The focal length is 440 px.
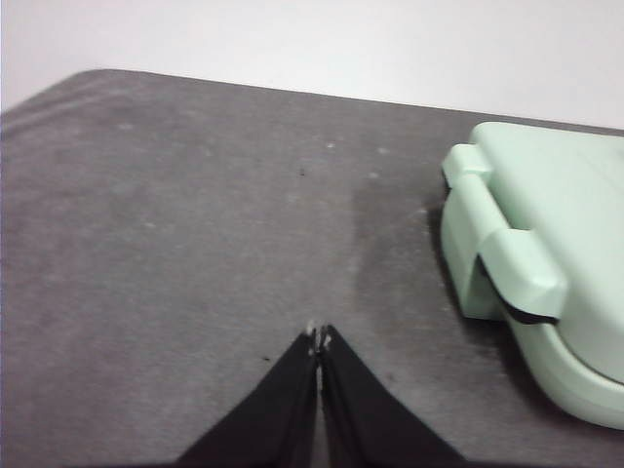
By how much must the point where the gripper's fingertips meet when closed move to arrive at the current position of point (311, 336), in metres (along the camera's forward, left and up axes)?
(-0.010, 0.003, 0.004)

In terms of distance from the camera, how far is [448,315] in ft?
1.002

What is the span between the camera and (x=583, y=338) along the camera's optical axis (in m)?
0.203

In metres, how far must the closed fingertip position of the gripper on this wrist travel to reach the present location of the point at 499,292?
0.146

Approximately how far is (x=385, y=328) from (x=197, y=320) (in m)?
0.121

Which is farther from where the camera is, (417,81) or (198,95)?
(417,81)

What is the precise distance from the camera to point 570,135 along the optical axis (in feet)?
1.226

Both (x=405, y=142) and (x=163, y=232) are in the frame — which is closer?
(x=163, y=232)

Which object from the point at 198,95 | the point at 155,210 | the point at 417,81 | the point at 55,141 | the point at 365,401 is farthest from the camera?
the point at 417,81

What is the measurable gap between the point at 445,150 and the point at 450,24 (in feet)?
0.708

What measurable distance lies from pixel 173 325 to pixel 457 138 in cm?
45.7

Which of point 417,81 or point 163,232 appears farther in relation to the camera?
point 417,81

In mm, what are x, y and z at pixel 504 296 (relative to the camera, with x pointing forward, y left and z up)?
(231, -96, -33)

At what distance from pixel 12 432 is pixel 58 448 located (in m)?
0.026

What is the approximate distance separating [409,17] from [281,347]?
1.788 ft

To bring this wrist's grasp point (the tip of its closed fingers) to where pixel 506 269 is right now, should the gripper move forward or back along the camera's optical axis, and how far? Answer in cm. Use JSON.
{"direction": "forward", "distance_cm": 11.0}

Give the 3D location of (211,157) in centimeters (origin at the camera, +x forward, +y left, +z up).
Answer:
(47.0, 11.5, 8.2)

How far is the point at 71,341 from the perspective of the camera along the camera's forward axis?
10.09 inches

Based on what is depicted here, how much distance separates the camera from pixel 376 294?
316 millimetres

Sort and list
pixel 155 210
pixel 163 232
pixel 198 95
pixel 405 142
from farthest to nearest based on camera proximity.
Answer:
pixel 198 95
pixel 405 142
pixel 155 210
pixel 163 232

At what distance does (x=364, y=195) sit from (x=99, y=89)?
42.2 centimetres

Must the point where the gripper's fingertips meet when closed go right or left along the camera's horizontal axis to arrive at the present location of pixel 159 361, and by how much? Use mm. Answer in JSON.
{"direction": "left", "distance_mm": 91}

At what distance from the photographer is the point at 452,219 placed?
0.323m

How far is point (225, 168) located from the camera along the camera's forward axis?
454 millimetres

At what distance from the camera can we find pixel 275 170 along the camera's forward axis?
0.461m

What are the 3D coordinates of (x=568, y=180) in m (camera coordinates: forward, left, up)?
(0.295, -0.165, 0.036)

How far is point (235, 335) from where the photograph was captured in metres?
0.272
